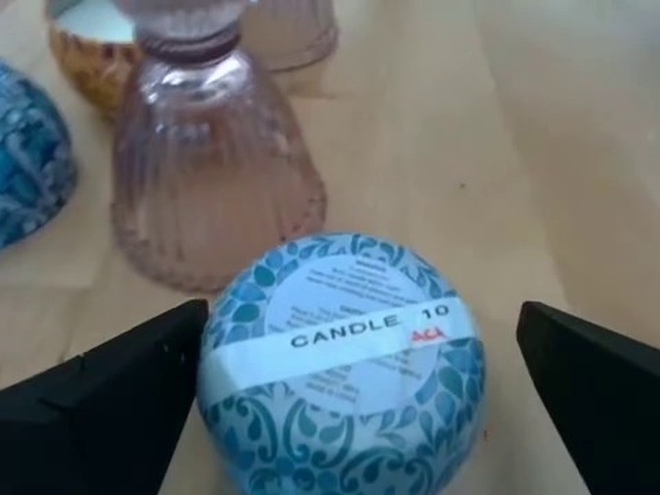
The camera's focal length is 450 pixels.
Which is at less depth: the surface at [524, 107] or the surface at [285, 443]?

the surface at [285, 443]

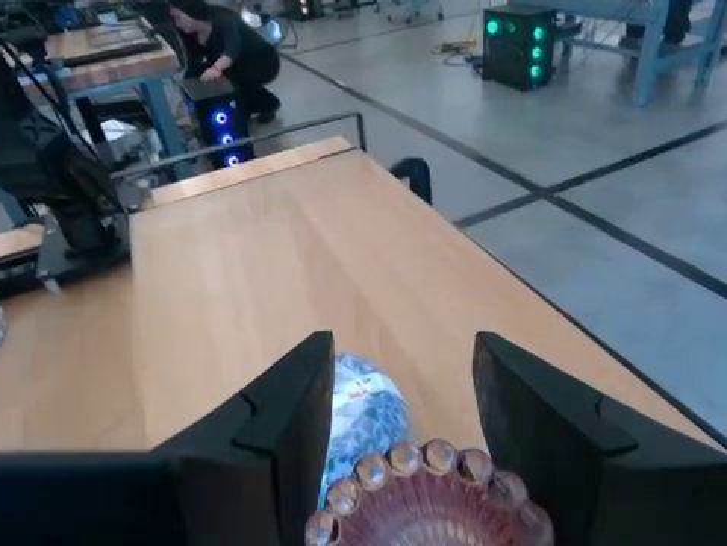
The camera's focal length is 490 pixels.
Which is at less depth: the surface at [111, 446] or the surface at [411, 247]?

the surface at [411, 247]

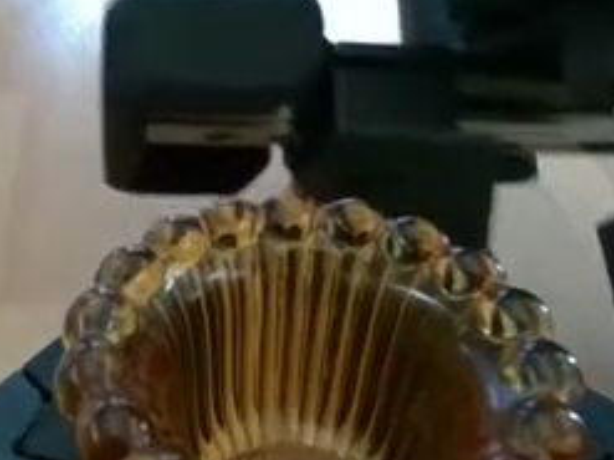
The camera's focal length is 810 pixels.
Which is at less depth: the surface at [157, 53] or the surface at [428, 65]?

the surface at [157, 53]

